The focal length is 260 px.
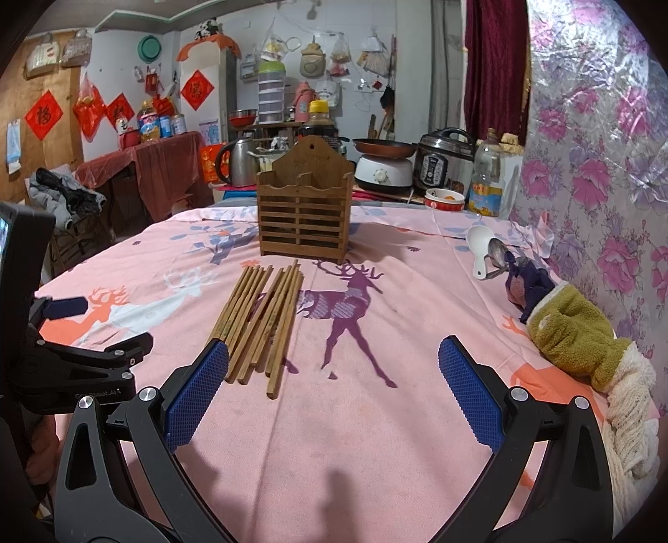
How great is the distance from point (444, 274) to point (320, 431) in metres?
0.298

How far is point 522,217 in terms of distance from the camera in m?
0.586

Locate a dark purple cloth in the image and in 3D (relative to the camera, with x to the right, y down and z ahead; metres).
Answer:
(526, 282), at (0.244, 0.020, 0.261)

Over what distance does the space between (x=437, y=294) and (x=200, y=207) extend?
232.2 cm

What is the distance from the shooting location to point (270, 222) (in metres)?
0.401

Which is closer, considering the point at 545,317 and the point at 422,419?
the point at 422,419

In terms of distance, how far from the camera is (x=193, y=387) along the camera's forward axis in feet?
0.240

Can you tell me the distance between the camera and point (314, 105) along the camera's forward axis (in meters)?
0.394

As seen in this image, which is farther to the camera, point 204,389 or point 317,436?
point 317,436

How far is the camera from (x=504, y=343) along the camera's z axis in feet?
0.659

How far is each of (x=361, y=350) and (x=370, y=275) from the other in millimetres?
149

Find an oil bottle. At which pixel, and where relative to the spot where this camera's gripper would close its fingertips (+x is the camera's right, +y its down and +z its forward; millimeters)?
[486,183], offset (455, -284, 517)

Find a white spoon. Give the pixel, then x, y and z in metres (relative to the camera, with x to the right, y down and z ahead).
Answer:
(478, 248), at (0.287, -0.036, 0.454)

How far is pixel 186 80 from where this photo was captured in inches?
68.81

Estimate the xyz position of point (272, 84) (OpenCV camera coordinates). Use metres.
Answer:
(-0.529, -1.553, 1.744)

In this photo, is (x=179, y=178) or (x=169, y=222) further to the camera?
(x=179, y=178)

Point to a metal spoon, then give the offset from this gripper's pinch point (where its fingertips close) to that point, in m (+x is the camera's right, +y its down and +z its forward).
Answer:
(497, 256), offset (0.304, -0.056, 0.282)

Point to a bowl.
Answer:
(444, 198)

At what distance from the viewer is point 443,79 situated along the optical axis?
5.447 feet

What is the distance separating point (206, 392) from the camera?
0.082 m

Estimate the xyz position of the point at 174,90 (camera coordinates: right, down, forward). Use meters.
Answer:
(-1.825, -2.011, 1.980)

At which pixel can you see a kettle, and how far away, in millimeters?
[240,163], 1014 millimeters

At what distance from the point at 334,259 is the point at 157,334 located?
0.942 feet
